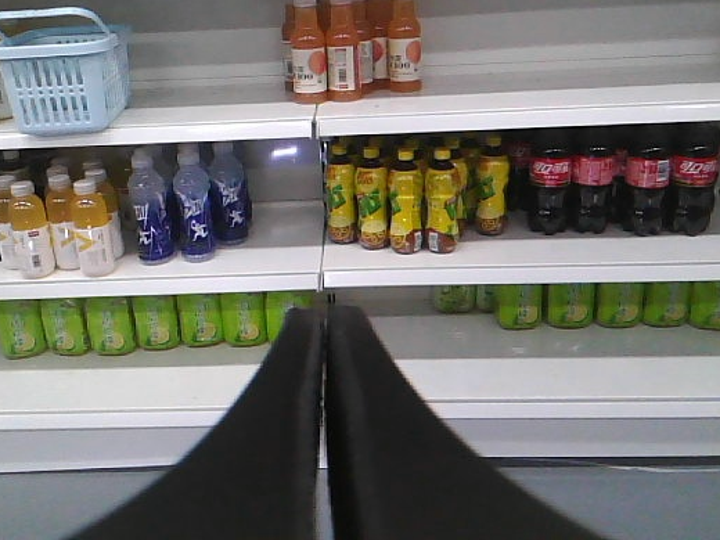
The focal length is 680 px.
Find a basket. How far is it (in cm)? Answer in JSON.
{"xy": [64, 75], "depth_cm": 112.8}
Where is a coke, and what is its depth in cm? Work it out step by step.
Pixel: (550, 162)
Edges: (529, 180), (569, 183)
Size in the image = √((569 - 529)² + (183 - 180)²) = 40 px
Actual size ≈ 7.5 cm
Depth = focal length × actual size / size in the image = 680 × 7.5 / 40 = 127.5 cm
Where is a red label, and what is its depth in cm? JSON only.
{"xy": [694, 172], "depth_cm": 129.0}
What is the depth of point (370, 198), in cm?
132.3
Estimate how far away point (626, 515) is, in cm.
123.0
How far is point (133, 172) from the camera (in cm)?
131.9
